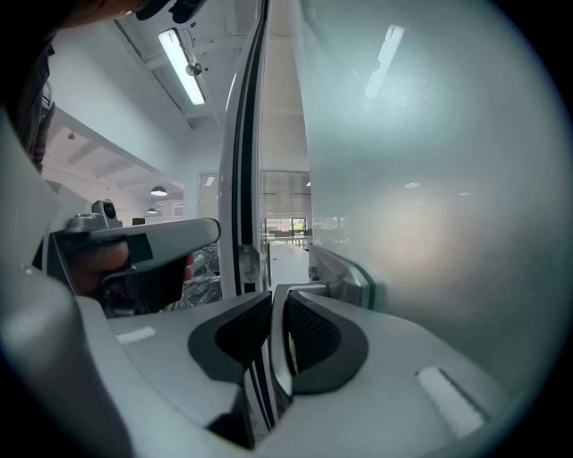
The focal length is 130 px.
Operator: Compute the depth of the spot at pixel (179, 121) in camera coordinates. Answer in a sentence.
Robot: It's about 211 cm away.
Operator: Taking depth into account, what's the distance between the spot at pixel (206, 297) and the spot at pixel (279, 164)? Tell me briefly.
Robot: Estimated: 296 cm.
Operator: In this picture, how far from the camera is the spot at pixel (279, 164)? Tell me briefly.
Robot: 301 cm.
